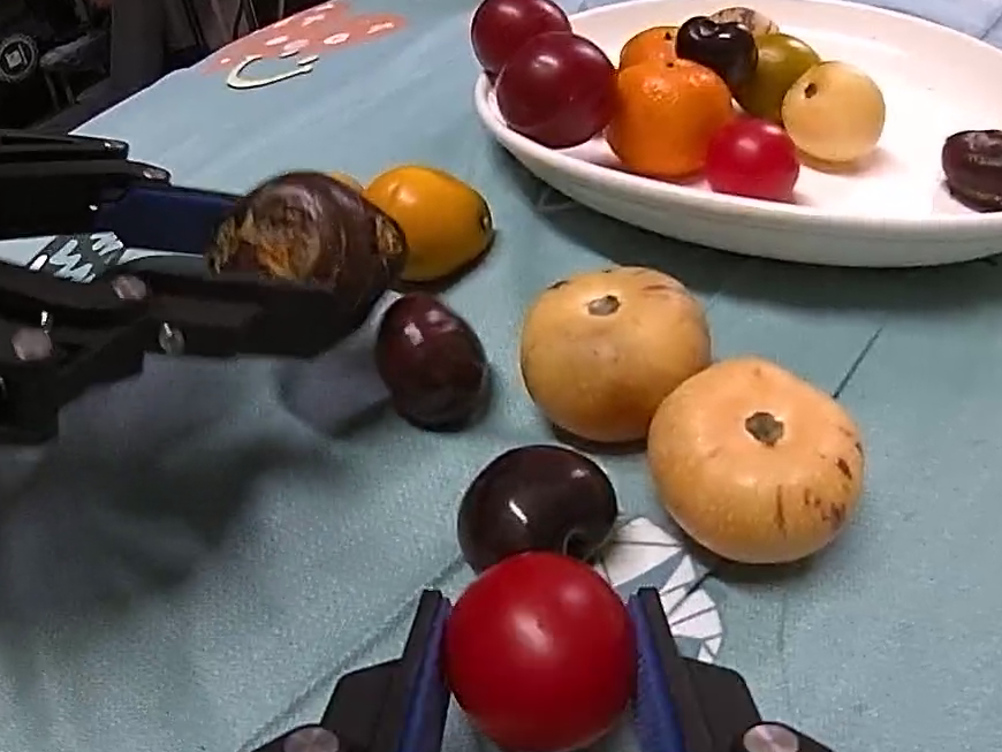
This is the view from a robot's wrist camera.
Query: is the red tomato near 537,638 less than 70 mm across
Write 1 for yes and 0 for no.
Result: 1
Query: Quick check: is the dark brown round fruit near 427,352 too wide for fingers that open to 15 mm? Write 1 for yes and 0 for no.
Result: 1
Query: Find the white plate near 882,222 in the image. Is the dark brown round fruit near 427,352 to the right or left of it?
Result: left
Query: Please say whether the white plate near 882,222 appears left or right of the red tomato near 537,638 in the photo.
Result: right
Query: With respect to the picture, does the red tomato near 537,638 head down or up to reach the white plate near 882,222?
Result: up
Query: Should the red tomato near 537,638 go down or up in the frame in order to reach the dark brown round fruit near 427,352?
Result: up
Query: To get to the white plate near 882,222, which way along the depth axis does the red tomato near 537,638 move, closer to the camera or farther from it?
Result: farther
Query: From the camera's point of view, does the dark brown round fruit near 427,352 need to move closer or farther to get to the red tomato near 537,638?
Result: closer
